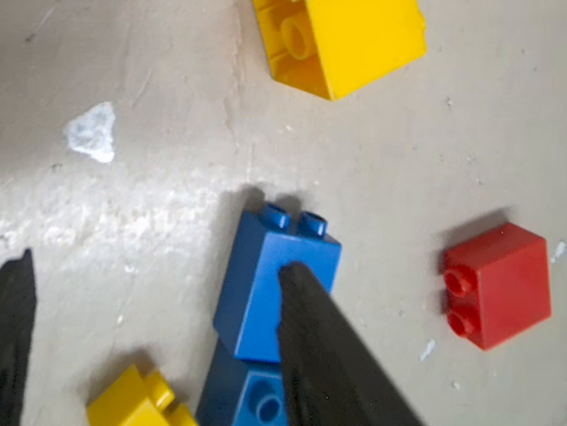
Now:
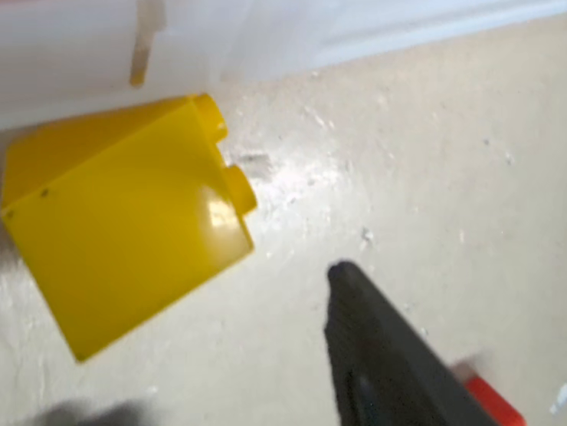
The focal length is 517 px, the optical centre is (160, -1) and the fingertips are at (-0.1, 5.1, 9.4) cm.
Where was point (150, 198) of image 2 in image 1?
[380, 7]
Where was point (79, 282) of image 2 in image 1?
[341, 47]
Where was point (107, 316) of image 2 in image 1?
[349, 75]
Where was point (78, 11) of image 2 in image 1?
out of view
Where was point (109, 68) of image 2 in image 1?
out of view
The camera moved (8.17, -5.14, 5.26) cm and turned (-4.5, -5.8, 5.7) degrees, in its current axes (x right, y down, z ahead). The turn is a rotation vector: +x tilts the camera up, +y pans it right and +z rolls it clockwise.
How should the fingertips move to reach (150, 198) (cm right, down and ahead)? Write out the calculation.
In image 1: (380, 7)
Lens distortion: small
Without the rotation = (380, 7) rotated by (4.5, 5.8, -5.7) degrees = (443, -60)
Disparity in x = 443 - 150 = 293 px
Pixels from centre = 443 - 160 = 283 px
Depth = (focal length × move right - pixels from centre × move ahead) / disparity = (517 × 8.17 - 283 × 5.26) / 293 = (4223.89 - 1488.58) / 293 = 2735.31 / 293 = 9.3 cm
Right of the camera ≈ -0.2 cm
Down from the camera ≈ 3.4 cm
From the fingertips = (right, down, depth) - fingertips = (-0.2, 3.4, 9.3) - (-0.1, 5.1, 9.4) = (-0.1, -1.7, -0.1) cm
Would closing now pinch that exact spot? maybe
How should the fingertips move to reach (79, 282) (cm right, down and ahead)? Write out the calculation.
In image 1: (341, 47)
Lens distortion: small
Without the rotation = (341, 47) rotated by (4.5, 5.8, -5.7) degrees = (403, -14)
Disparity in x = 403 - 79 = 324 px
Pixels from centre = 403 - 160 = 243 px
Depth = (focal length × move right - pixels from centre × move ahead) / disparity = (517 × 8.17 - 243 × 5.26) / 324 = (4223.89 - 1278.18) / 324 = 2945.71 / 324 = 9.1 cm
Right of the camera ≈ -1.4 cm
Down from the camera ≈ 4.6 cm
From the fingertips = (right, down, depth) - fingertips = (-1.4, 4.6, 9.1) - (-0.1, 5.1, 9.4) = (-1.3, -0.5, -0.3) cm
Would closing now pinch that exact spot? yes
